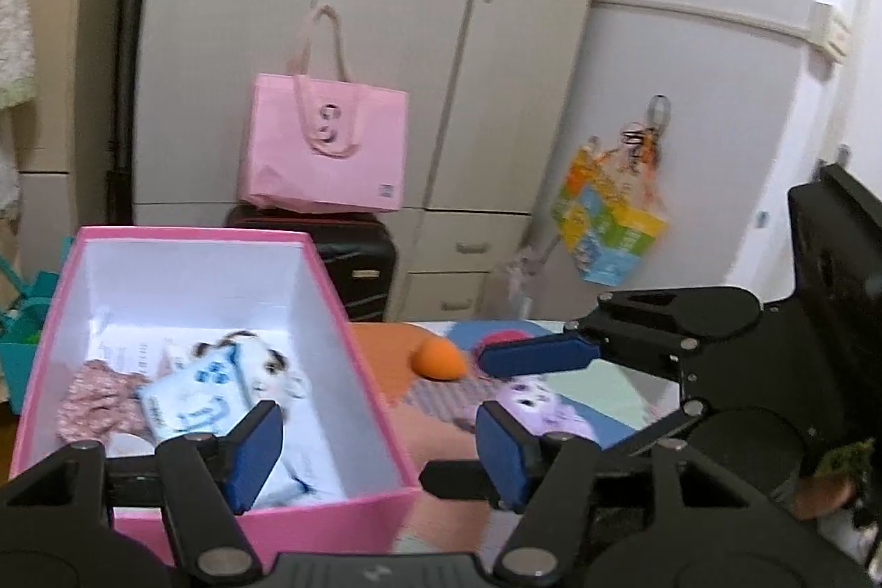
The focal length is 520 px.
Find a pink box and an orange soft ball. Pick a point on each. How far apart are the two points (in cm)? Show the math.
Pink box: pixel (126, 280), depth ≈ 43.5 cm
Orange soft ball: pixel (439, 358), depth ≈ 49.0 cm
Gap across the image ≈ 29.7 cm
Depth gap = 49.0 − 43.5 = 5.5 cm
Straight-line distance = √(gap across the image² + depth gap²) = √(29.7² + 5.5²) = 30.2 cm
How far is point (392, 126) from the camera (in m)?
1.043
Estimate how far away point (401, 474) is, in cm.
26.6
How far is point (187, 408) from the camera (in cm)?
32.2
